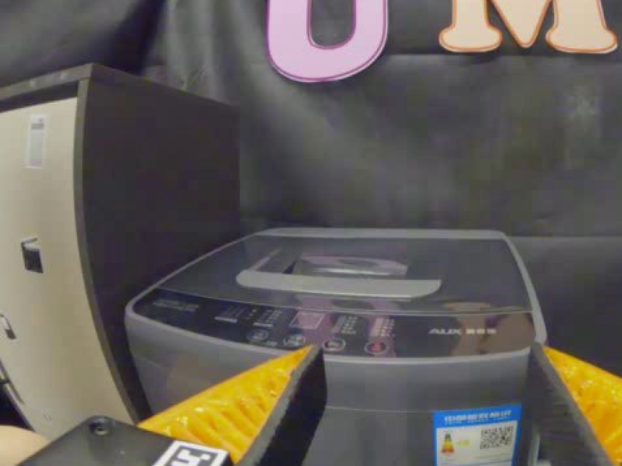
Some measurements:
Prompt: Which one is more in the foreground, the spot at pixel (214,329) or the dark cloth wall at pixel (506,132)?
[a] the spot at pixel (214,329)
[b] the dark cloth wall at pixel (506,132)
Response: a

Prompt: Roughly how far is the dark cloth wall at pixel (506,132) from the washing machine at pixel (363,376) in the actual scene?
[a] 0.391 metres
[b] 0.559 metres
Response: b

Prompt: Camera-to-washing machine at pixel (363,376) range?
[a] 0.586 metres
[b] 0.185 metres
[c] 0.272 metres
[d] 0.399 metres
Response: c

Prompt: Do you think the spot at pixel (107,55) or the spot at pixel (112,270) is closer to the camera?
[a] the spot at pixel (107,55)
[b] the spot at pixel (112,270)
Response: b

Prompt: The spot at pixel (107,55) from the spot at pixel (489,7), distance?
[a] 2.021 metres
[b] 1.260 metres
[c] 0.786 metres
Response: c

